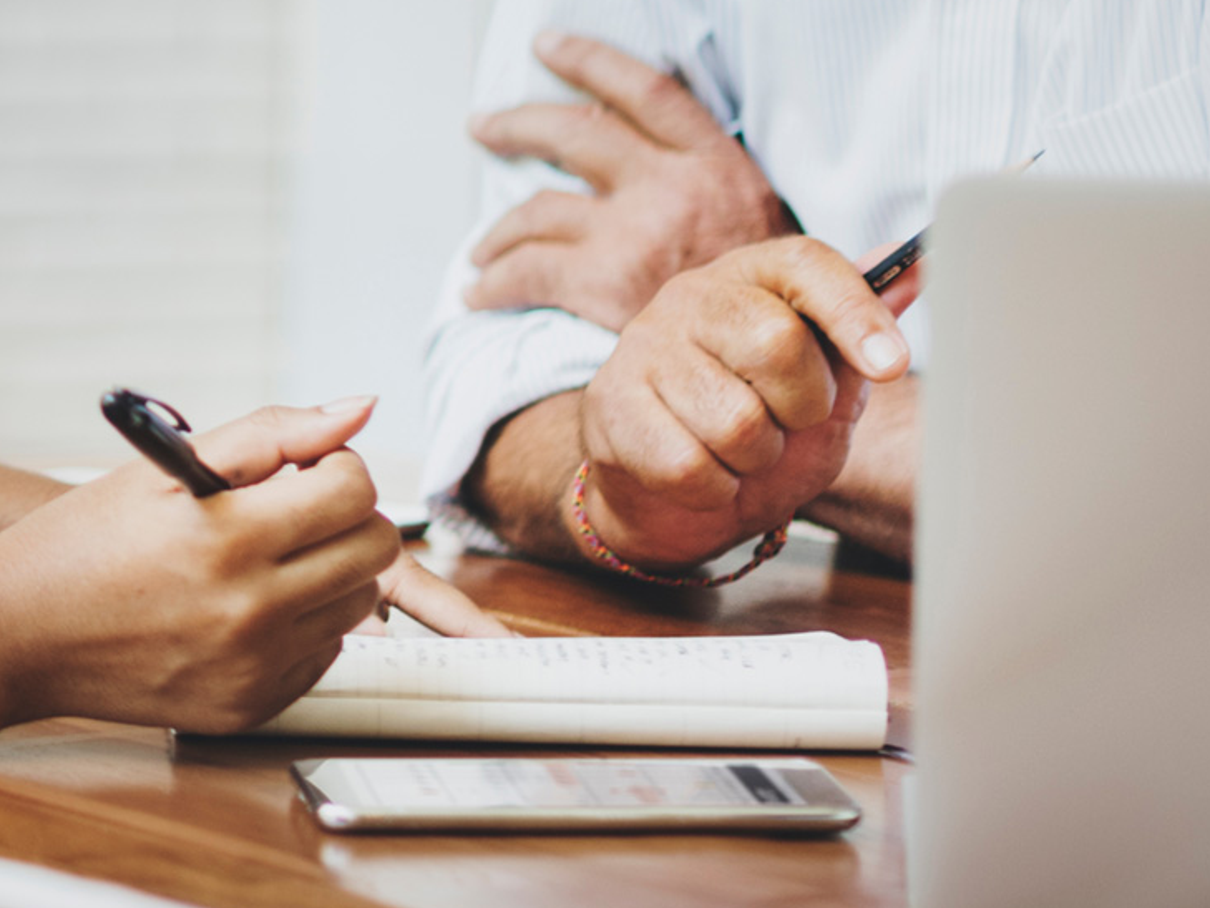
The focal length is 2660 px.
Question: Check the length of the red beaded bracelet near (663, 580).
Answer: 2.8 in

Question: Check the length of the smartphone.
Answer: 5.4 in

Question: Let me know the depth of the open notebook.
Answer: 28.0 in

